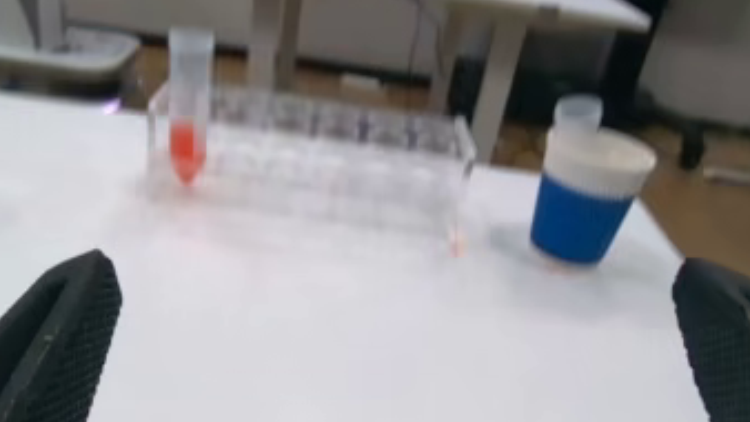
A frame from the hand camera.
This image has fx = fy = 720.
A grasp on the blue-and-white paper cup located at (602, 165) requires a jaw opening of about 6.5 centimeters.
Tip to tip, the blue-and-white paper cup located at (602, 165) measures about 9.9 centimeters.
